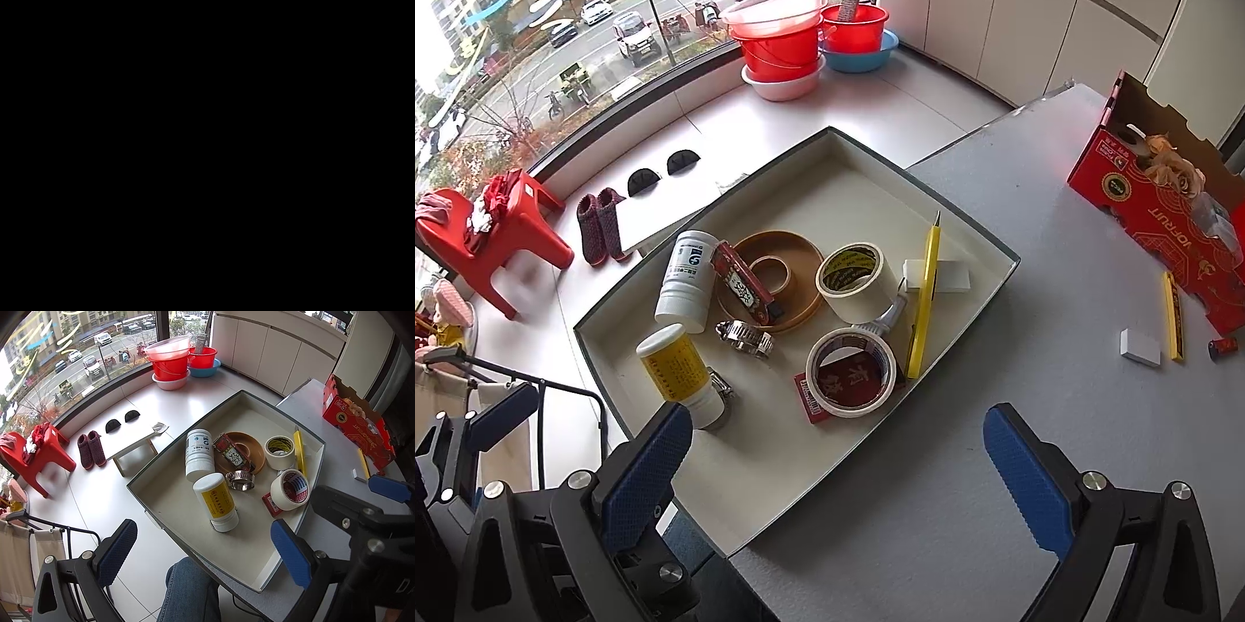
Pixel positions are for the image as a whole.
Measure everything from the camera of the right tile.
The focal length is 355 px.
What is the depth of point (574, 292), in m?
0.906
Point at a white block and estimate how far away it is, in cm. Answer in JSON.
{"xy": [1140, 348], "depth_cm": 22.8}
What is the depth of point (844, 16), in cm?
108.3
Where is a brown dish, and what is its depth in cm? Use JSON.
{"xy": [799, 255], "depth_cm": 26.6}
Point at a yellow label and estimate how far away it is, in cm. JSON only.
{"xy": [676, 368], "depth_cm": 18.9}
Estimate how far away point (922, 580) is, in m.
0.182
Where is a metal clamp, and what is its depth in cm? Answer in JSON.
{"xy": [746, 339], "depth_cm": 21.5}
